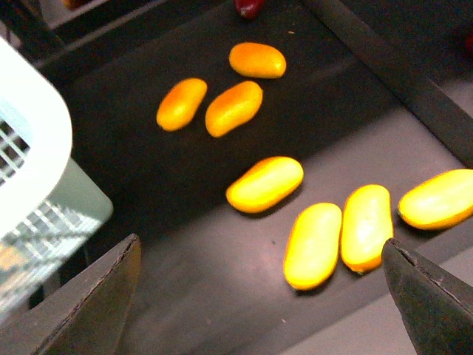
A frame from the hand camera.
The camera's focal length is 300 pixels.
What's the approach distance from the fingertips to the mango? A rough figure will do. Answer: roughly 26 cm
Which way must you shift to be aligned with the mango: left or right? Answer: right
